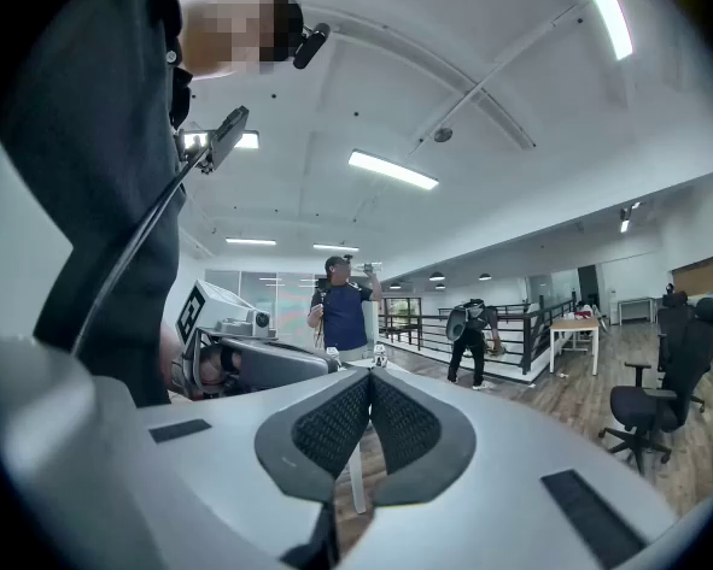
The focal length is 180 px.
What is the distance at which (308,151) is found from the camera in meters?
2.487

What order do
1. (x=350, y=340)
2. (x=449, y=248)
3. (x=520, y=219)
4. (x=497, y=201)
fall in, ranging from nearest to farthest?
(x=350, y=340)
(x=520, y=219)
(x=497, y=201)
(x=449, y=248)

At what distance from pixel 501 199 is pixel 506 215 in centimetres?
29.1

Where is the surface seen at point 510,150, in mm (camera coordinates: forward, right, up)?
(1881, 2407, 2143)

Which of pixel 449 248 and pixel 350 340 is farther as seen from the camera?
pixel 449 248

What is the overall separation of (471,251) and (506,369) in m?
2.108

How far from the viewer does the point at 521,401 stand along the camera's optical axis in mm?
1438

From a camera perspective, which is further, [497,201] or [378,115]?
[497,201]

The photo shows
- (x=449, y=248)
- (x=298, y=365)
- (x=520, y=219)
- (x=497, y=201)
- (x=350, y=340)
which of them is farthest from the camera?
(x=449, y=248)

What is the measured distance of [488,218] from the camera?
248.2cm

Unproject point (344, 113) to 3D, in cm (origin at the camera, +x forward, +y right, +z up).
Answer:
(184.5, -20.2, 222.5)

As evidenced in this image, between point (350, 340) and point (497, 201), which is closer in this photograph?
point (350, 340)

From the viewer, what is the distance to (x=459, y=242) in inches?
121.83

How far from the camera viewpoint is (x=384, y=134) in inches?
84.89

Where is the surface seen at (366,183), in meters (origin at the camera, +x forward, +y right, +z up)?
(3.319, 0.168, 2.004)

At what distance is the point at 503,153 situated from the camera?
6.542 feet

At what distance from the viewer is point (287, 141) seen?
89.03 inches

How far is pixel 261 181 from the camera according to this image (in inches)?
121.83

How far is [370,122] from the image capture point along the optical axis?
197.1cm

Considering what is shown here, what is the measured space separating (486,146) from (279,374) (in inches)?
139.84

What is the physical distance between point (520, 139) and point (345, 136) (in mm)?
2555

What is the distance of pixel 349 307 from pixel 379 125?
97.23 inches

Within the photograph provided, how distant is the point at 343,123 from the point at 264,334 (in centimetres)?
288.9
